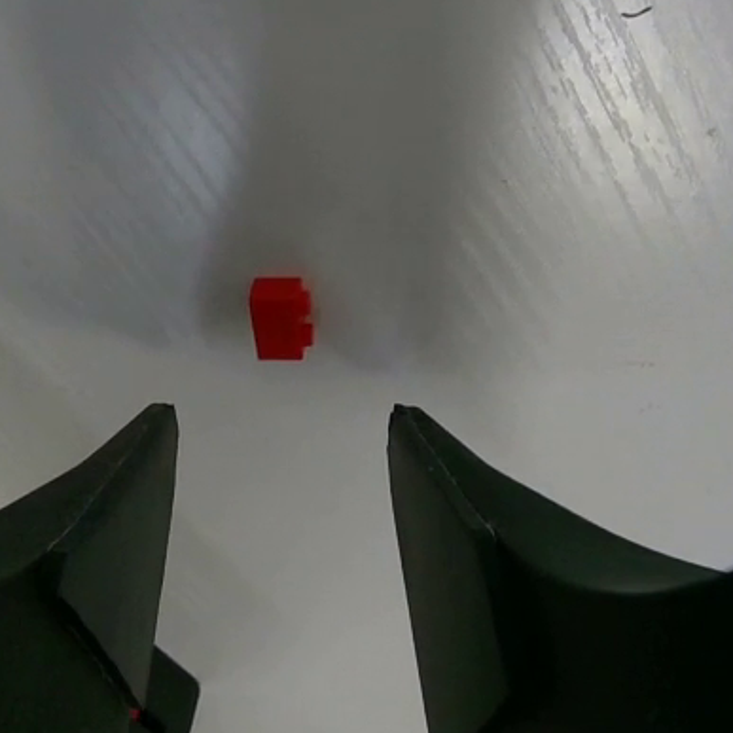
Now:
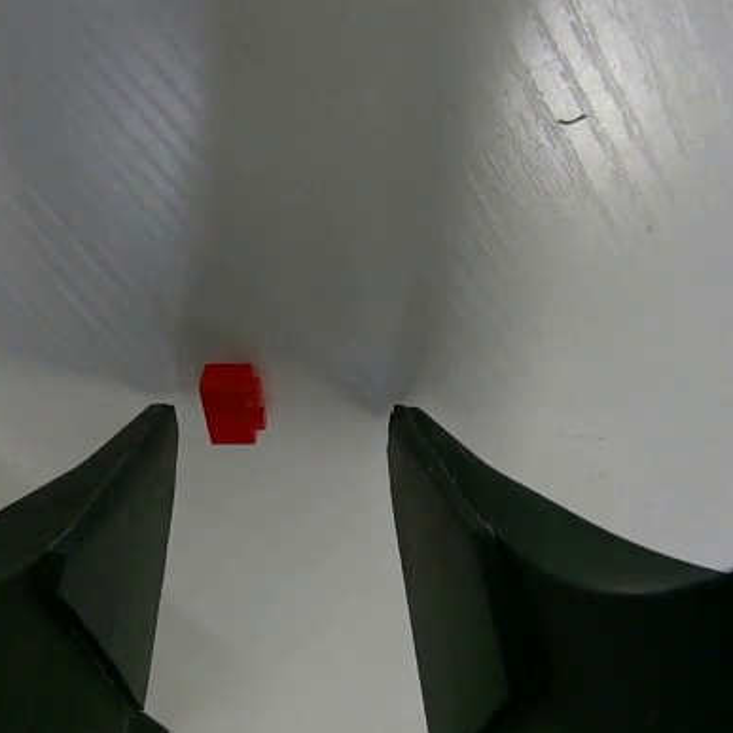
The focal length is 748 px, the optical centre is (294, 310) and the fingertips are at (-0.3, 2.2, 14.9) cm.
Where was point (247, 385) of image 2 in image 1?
[297, 298]
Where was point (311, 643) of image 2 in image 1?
[343, 587]
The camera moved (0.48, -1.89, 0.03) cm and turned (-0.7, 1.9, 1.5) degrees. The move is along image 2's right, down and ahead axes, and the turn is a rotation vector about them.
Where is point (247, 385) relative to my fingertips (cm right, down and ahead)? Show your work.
In image 1: (297, 298)
Lens distortion: small
Corrected for the turn = (297, 298) rotated by (0.7, -1.9, -1.5) degrees = (272, 289)
Disparity in y = 289 - 385 = -96 px
Pixels from centre = 289 - 310 = -21 px
Depth = (focal length * move down - pixels from centre * move ahead) / disparity = (748 * (-1.89) - (-21) * 0.03) / (-96) = (-1413.72 - (-0.63)) / (-96) = -1413.09 / (-96) = 14.7 cm
Right of the camera = (x - centre x) * depth / focal length = (247 - 294) * 14.7 / 748 = -0.9 cm
Down from the camera = (y - centre y) * depth / focal length = (385 - 310) * 14.7 / 748 = 1.5 cm
From the fingertips = (right, down, depth) - fingertips = (-0.9, 1.5, 14.7) - (-0.3, 2.2, 14.9) = (-0.6, -0.7, -0.2) cm
Would the fingertips close on that exact spot? yes
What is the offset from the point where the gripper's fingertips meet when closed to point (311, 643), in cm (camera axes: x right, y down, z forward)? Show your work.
In image 1: (343, 587)
Lens distortion: small
Corrected for the turn = (343, 587) rotated by (0.7, -1.9, -1.5) degrees = (325, 575)
Disparity in y = 575 - 643 = -68 px
Pixels from centre = 575 - 310 = 265 px
Depth = (focal length * move down - pixels from centre * move ahead) / disparity = (748 * (-1.89) - 265 * 0.03) / (-68) = (-1413.72 - 7.95) / (-68) = -1421.67 / (-68) = 20.9 cm
Right of the camera = (x - centre x) * depth / focal length = (311 - 294) * 20.9 / 748 = 0.5 cm
Down from the camera = (y - centre y) * depth / focal length = (643 - 310) * 20.9 / 748 = 9.3 cm
From the fingertips = (right, down, depth) - fingertips = (0.5, 9.3, 20.9) - (-0.3, 2.2, 14.9) = (0.8, 7.1, 6.0) cm
Would the fingertips close on that exact spot? no
